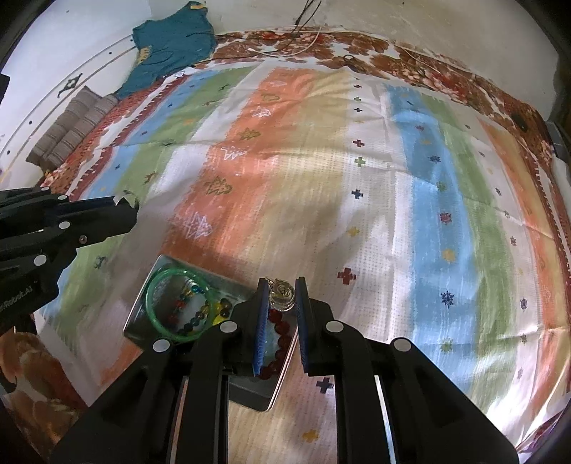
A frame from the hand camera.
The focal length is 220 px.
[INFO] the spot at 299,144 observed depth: 0.324 meters
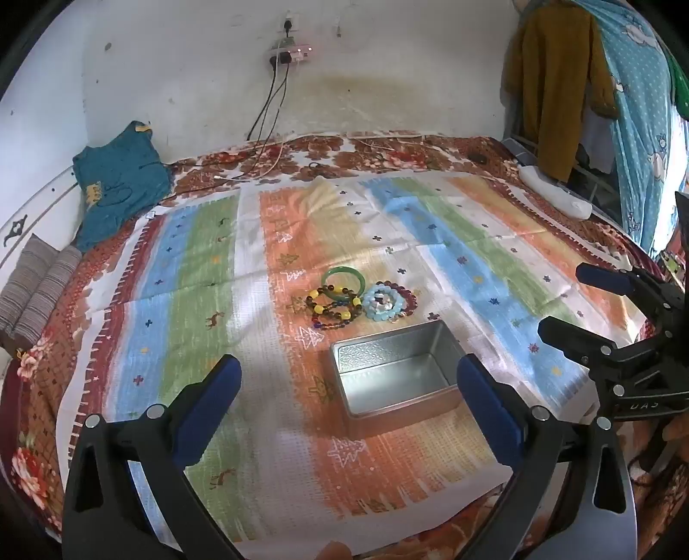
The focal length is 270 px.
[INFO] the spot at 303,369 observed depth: 0.318 meters
